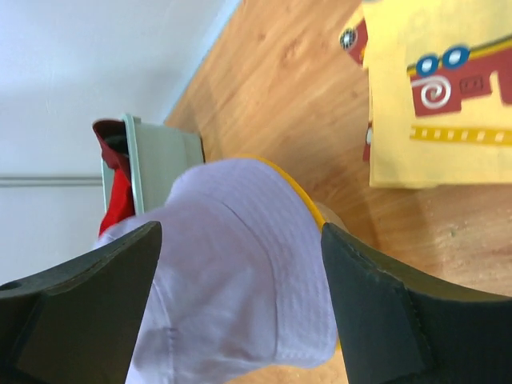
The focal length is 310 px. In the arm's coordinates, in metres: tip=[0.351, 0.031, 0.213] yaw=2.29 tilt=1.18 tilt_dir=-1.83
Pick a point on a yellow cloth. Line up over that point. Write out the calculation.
Yellow cloth: at (452, 147)
Where the gripper would land: (433, 214)
Error right in the picture ≈ 0.020 m
Error up in the picture ≈ 0.055 m
Picture right, in the arm's axes = (cos(yaw), sin(yaw)) = (cos(2.29), sin(2.29)) = (-0.659, 0.752)
Picture up, in the arm's axes = (-sin(yaw), cos(yaw)) = (-0.752, -0.659)
Move = error right × picture right + error up × picture up = 0.020 × (-0.659, 0.752) + 0.055 × (-0.752, -0.659) = (-0.055, -0.021) m
New position = tip + move = (0.351, 0.031) + (-0.055, -0.021) = (0.296, 0.010) m
Distance to move = √((-0.055)² + (-0.021)²) = 0.059 m
Already lined up (within 0.02 m)? 0.059 ≥ 0.02, so no
